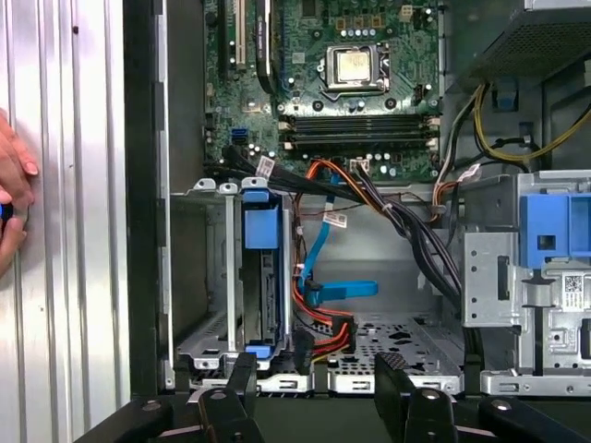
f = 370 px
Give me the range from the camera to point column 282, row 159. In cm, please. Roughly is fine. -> That's 39 centimeters.
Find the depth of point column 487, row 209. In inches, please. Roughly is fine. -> The camera is 11 inches from point column 487, row 209.
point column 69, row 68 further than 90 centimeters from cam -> Nope
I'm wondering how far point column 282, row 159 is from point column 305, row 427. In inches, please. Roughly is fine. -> Around 10 inches, point to point.
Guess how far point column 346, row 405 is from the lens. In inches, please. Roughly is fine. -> Somewhere near 9 inches.
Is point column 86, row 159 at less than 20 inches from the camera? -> Yep
